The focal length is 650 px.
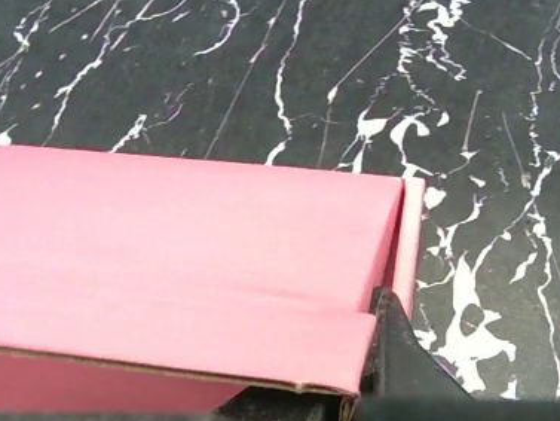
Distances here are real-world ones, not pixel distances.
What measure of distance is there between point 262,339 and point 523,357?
103 mm

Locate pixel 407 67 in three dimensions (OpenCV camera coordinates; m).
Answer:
(0.045, -0.050, 0.224)

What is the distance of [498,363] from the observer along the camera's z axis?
0.548ft

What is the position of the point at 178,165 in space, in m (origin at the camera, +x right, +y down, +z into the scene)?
(-0.027, -0.012, 0.190)

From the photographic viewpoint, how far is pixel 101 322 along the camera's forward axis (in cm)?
9.7

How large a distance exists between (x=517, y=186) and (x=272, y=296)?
117mm

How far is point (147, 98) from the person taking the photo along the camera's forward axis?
236 millimetres

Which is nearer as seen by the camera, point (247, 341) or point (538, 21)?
point (247, 341)

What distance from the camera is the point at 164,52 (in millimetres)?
246

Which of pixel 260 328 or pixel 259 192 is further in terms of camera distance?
pixel 259 192

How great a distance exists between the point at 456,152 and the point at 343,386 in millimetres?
137

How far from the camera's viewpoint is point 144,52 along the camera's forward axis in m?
0.247

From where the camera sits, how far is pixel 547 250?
181mm

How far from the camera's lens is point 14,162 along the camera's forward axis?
0.620 ft

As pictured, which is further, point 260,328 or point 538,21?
point 538,21

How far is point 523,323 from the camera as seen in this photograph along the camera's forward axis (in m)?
0.171

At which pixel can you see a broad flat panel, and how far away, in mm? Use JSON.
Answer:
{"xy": [109, 241], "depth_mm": 129}

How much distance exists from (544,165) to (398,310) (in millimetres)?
97
